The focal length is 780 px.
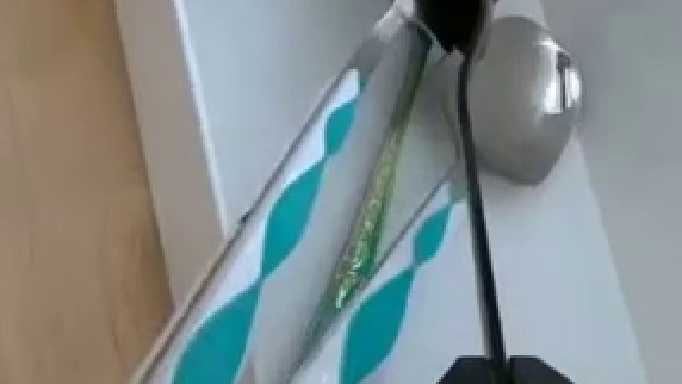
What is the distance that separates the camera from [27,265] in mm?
158

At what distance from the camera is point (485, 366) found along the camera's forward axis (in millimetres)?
100

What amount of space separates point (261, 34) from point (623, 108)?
9.9cm

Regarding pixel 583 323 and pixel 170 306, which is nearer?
pixel 170 306

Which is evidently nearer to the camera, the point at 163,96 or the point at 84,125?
the point at 163,96

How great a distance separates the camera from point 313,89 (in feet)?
0.634

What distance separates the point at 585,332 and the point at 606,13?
0.089 m

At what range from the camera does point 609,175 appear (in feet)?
0.698

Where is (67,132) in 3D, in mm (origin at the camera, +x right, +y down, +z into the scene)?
(-56, -12, 169)

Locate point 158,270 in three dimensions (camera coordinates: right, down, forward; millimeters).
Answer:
(-38, 17, 167)

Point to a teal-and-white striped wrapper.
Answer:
(213, 361)

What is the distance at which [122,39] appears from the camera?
0.174m

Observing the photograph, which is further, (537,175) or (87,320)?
(537,175)

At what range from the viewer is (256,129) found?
18.4 cm

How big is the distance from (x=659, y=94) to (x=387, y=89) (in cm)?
7.2

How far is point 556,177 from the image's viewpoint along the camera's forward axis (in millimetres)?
214

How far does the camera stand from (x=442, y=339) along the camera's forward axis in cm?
18.6

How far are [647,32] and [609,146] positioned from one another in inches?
1.28
